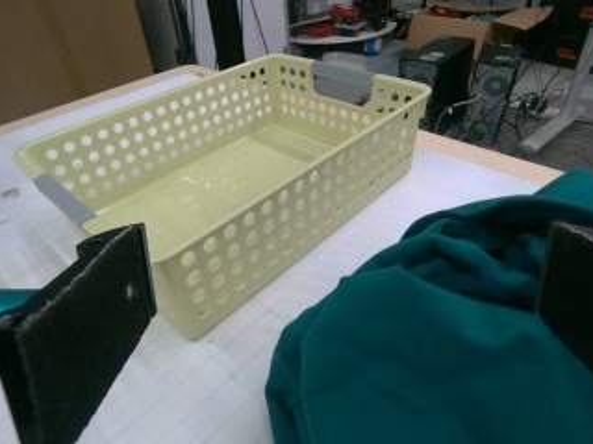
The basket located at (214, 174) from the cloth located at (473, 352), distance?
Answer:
32.2 centimeters.
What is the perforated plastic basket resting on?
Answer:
A white table
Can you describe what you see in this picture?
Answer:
An empty pale yellow plastic basket with gray handles sits on a white table beside a bunched-up teal cloth, with my black gripper fingers at the edges and a cluttered room behind.
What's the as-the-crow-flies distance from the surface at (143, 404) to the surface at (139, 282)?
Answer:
17.9 centimeters.
